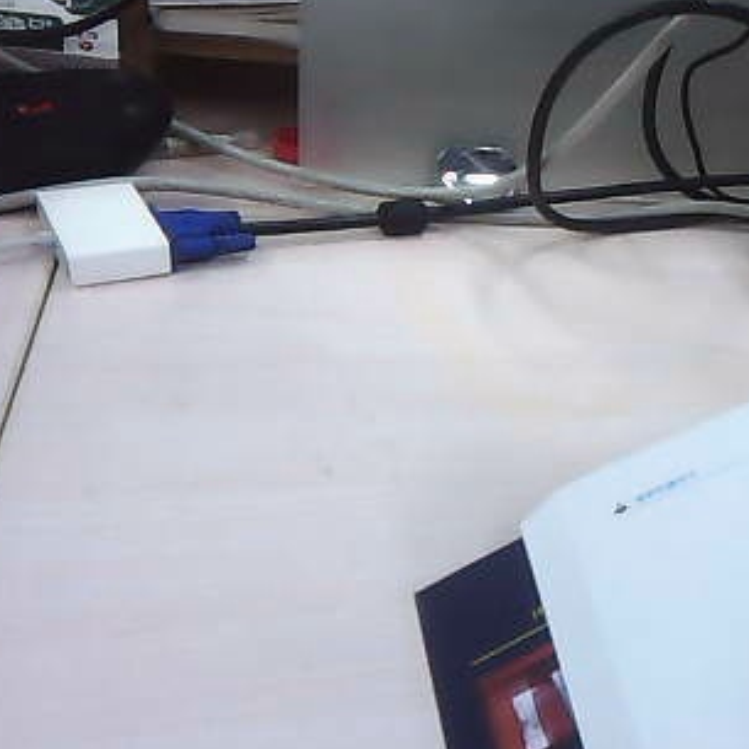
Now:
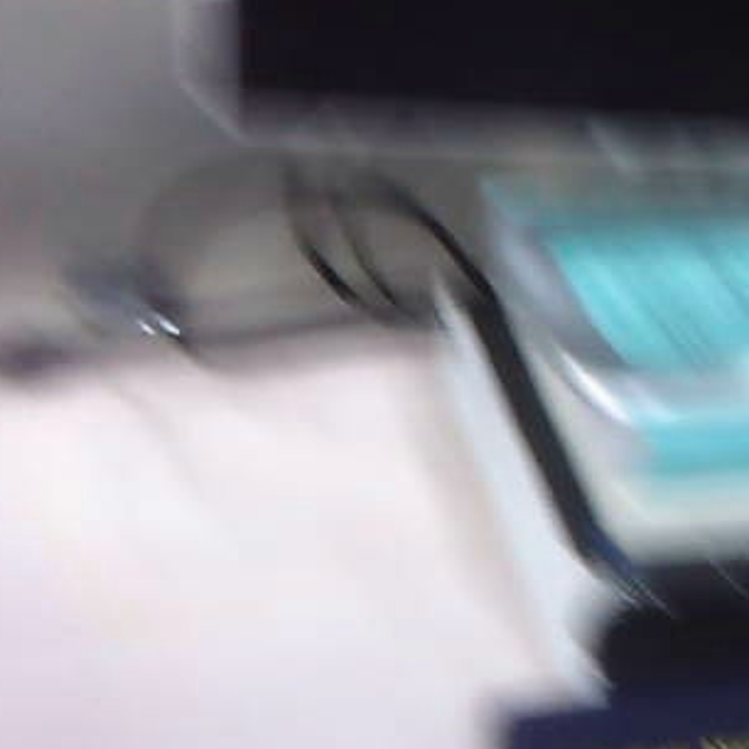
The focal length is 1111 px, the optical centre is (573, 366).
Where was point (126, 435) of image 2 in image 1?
[493, 276]
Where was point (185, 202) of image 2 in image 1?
[539, 76]
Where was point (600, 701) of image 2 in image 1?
out of view
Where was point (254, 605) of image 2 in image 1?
[633, 404]
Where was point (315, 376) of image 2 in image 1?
[650, 245]
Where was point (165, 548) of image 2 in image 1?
[545, 358]
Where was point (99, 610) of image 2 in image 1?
[497, 396]
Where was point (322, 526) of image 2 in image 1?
[682, 353]
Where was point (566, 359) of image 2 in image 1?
out of view
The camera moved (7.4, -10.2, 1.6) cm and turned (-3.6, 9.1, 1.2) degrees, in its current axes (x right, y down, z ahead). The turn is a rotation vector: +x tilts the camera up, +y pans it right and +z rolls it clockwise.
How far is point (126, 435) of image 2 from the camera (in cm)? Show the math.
Same point in image 1: (493, 276)
Lens distortion: small
Without the rotation = (493, 276) rotated by (3.6, -9.1, -1.2) degrees = (308, 206)
Shift in y = 206 - 435 = -229 px
Pixels from centre = 206 - 366 = -160 px
Depth = (focal length * move down - pixels from centre * move ahead) / shift = (1111 * (-10.2) - (-160) * 1.6) / (-229) = (-11332.2 - (-256)) / (-229) = -11076.2 / (-229) = 48.4 cm
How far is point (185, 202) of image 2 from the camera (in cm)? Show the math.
Same point in image 1: (539, 76)
Lens distortion: small
Without the rotation = (539, 76) rotated by (3.6, -9.1, -1.2) degrees = (350, -3)
Shift in y = -3 - 202 = -205 px
Pixels from centre = -3 - 366 = -369 px
Depth = (focal length * move down - pixels from centre * move ahead) / shift = (1111 * (-10.2) - (-369) * 1.6) / (-205) = (-11332.2 - (-590.4)) / (-205) = -10741.8 / (-205) = 52.4 cm
